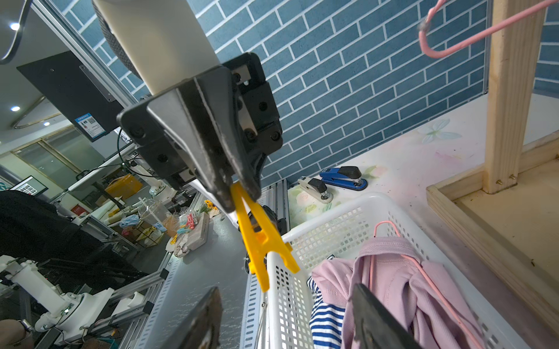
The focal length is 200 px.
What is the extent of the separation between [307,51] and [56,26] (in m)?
0.644

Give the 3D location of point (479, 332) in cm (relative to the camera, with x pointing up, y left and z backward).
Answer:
(-15.5, -21.7, -21.5)

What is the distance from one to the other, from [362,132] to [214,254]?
0.651 metres

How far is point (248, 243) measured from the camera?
0.105m

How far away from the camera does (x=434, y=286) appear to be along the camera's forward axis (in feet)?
0.806

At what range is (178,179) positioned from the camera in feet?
0.509

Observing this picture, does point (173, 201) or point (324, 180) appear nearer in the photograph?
point (324, 180)

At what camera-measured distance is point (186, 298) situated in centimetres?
58.3

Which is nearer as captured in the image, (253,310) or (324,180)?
(253,310)

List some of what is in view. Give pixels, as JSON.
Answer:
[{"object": "yellow clothespin", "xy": [256, 239]}]

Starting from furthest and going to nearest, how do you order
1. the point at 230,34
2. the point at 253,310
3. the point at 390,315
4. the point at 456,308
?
the point at 230,34
the point at 253,310
the point at 456,308
the point at 390,315

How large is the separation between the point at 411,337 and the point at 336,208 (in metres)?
0.350

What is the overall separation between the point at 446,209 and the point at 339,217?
0.616 ft

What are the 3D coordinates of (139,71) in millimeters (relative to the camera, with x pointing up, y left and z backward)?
(64, 89, -123)

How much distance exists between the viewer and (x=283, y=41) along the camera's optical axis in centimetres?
55.3

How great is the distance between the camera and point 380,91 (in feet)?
2.070

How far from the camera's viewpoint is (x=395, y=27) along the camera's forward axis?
54.4 centimetres

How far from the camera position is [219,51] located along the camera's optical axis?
559 millimetres
